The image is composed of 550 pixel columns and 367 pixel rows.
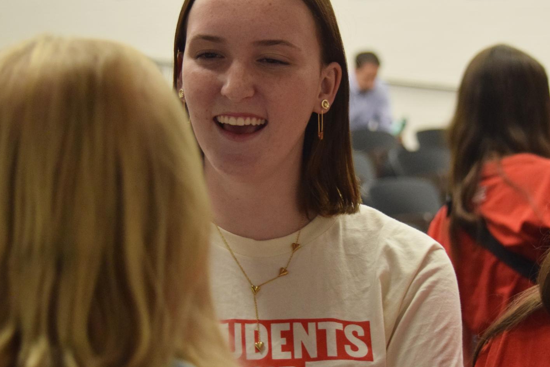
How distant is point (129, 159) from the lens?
2.73ft

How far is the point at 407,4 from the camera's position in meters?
9.70

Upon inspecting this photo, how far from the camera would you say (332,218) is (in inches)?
63.7

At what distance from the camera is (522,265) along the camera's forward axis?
2.58m

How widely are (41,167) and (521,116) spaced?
7.31 feet

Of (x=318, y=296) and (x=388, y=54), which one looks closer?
(x=318, y=296)

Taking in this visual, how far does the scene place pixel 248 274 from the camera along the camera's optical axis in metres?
1.55

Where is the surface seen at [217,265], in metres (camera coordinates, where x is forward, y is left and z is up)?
(1.57, 0.11, -0.16)

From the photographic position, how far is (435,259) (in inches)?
60.7

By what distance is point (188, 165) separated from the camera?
873mm

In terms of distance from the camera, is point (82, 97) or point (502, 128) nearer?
point (82, 97)

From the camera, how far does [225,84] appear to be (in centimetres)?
151

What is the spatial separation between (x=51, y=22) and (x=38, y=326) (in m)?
11.4

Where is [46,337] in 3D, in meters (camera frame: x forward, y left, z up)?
(0.80, 0.22, -0.15)

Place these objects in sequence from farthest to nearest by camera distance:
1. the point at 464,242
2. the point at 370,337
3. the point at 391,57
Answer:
the point at 391,57
the point at 464,242
the point at 370,337

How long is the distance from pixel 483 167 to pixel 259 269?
1416 millimetres

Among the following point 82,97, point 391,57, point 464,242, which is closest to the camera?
point 82,97

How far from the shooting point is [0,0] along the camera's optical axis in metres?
12.0

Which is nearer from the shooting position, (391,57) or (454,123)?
(454,123)

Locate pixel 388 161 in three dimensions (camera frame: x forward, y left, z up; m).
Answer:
(6.37, -0.89, 0.17)

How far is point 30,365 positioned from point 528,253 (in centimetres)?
208

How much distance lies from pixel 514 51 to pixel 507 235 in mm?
657

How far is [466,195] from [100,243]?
2087 millimetres
